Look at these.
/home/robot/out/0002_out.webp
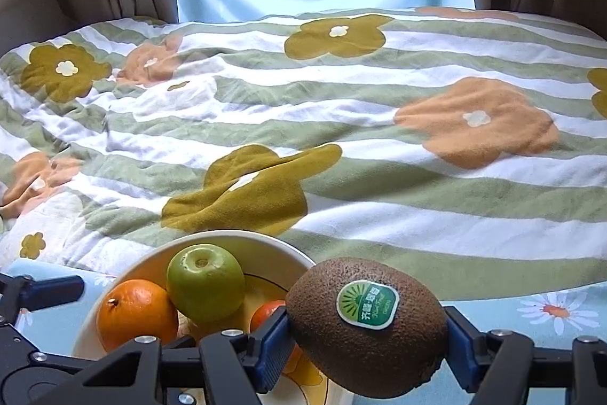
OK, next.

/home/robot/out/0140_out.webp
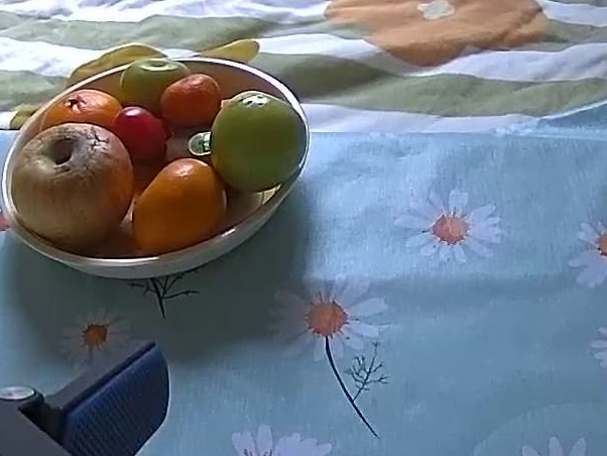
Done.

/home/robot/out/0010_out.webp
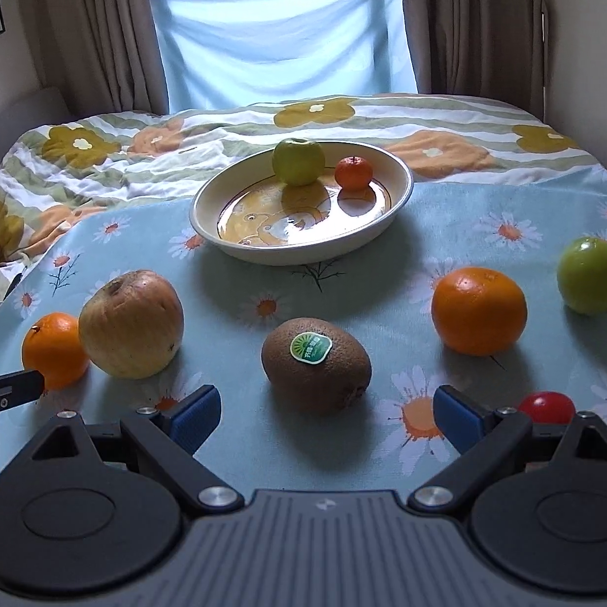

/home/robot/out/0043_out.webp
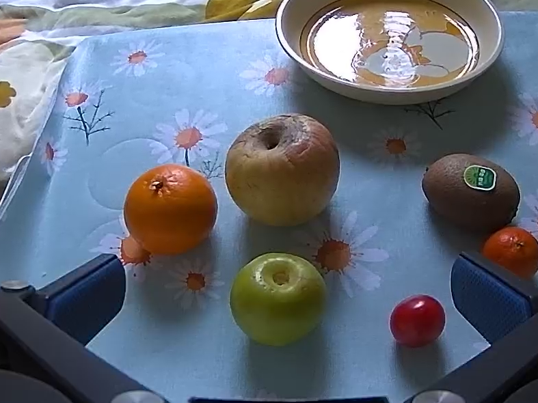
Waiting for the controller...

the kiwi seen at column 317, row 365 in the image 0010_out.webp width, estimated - 50 millimeters.
